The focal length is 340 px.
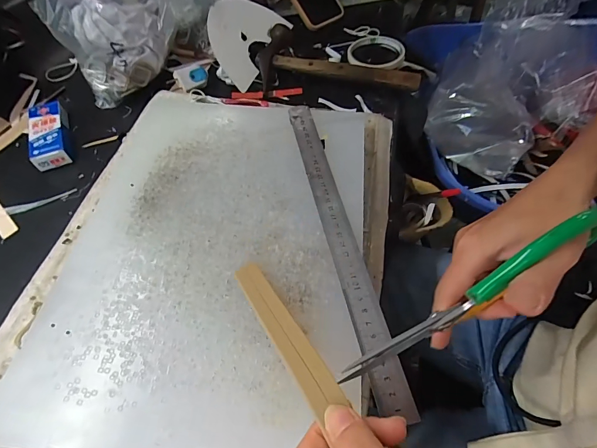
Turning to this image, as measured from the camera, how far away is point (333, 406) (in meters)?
0.20

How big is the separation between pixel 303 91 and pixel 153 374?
40.5cm

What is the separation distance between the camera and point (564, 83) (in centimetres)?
62.5

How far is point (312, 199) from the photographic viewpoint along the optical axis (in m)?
0.33

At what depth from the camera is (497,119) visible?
0.61 metres

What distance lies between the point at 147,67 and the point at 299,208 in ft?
1.08

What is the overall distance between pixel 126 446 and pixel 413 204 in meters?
0.41

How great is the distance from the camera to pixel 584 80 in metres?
0.62

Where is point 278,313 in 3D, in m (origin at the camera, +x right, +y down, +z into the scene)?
(-0.015, 0.064, 0.249)

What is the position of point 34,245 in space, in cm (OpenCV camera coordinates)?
(-28.4, 2.3, 36.1)

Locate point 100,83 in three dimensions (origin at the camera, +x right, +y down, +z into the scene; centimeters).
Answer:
(-27.6, -19.6, 46.8)

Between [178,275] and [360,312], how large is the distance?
0.15 metres

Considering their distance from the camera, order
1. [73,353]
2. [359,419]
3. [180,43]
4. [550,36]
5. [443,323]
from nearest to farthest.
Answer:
[359,419] < [443,323] < [73,353] < [180,43] < [550,36]

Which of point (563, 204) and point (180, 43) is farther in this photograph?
point (180, 43)

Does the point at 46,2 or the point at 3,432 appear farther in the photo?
the point at 46,2

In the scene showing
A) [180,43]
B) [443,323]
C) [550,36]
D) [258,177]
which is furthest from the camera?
[550,36]

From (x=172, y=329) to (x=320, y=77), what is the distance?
0.39 m

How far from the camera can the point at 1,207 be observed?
0.39m

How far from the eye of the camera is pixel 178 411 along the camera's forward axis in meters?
0.24

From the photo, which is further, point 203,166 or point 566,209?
point 203,166

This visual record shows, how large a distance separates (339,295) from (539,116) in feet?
2.13

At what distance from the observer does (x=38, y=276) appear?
31.2 centimetres

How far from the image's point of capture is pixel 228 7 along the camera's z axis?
51.3 centimetres
